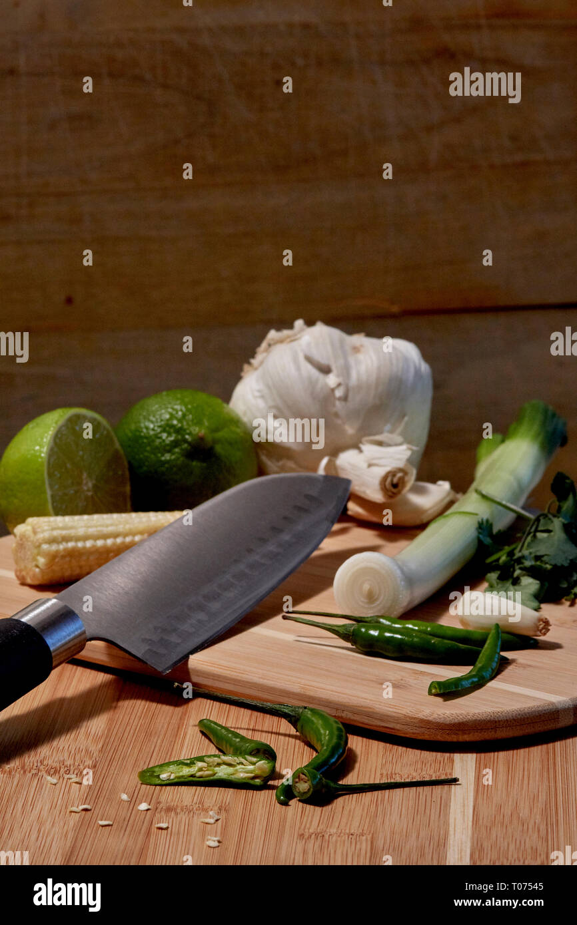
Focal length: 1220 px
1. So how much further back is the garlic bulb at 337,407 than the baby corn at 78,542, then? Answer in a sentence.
Taking the baby corn at 78,542 as the reference, the garlic bulb at 337,407 is farther away by 5.9 cm.
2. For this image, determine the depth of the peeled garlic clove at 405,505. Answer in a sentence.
Looking through the camera, the peeled garlic clove at 405,505 is about 44.0 cm away.
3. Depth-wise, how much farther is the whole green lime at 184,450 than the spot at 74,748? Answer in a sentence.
The whole green lime at 184,450 is more remote from the camera than the spot at 74,748 by 11.4 cm.
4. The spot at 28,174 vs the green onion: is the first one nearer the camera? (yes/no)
no
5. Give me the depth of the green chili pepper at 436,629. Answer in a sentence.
The green chili pepper at 436,629 sits 34.6 cm from the camera.
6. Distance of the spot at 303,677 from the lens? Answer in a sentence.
Relative to the camera, the spot at 303,677 sits at a depth of 33.2 cm.
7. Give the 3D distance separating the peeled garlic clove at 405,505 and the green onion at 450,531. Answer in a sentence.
A straight line from the peeled garlic clove at 405,505 to the green onion at 450,531 would be 4.4 cm long.
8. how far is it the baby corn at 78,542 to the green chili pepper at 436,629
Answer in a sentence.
The real-world distance between the baby corn at 78,542 and the green chili pepper at 436,629 is approximately 11.8 cm.
